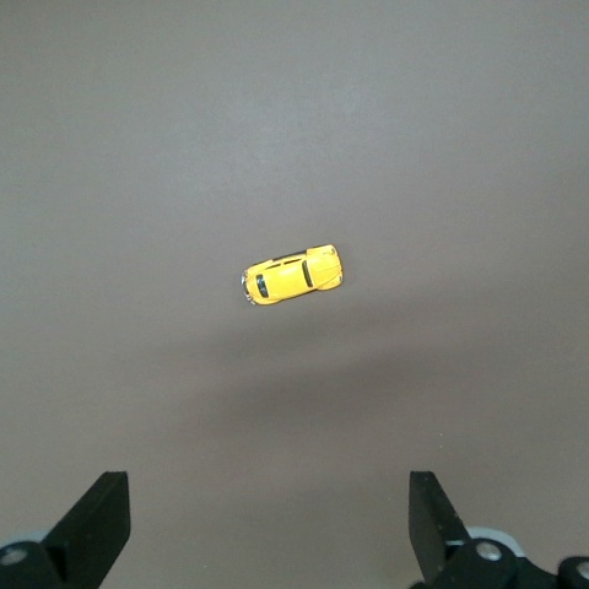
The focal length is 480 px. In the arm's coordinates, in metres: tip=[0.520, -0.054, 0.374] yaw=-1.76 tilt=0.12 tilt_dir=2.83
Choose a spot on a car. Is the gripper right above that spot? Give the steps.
Car: at (274, 281)
Going straight down, the gripper lands at: (296, 289)
Gap right in the image ~ -0.023 m
Gap up in the image ~ 0.009 m
Image right, in the arm's axes = (cos(yaw), sin(yaw)) = (cos(-1.76), sin(-1.76)) = (-0.188, -0.982)
Image up, in the arm's axes = (-sin(yaw), cos(yaw)) = (0.982, -0.188)
Move = gap right * image right + gap up * image up = -0.023 * (-0.188, -0.982) + 0.009 * (0.982, -0.188) = (0.013, 0.021) m
Goal = tip + move = (0.520, -0.054) + (0.013, 0.021) = (0.533, -0.033) m
Distance to move = sqrt(0.013**2 + 0.021**2) = 0.025 m
Lined up (within 0.02 m)? 0.025 >= 0.02, so no
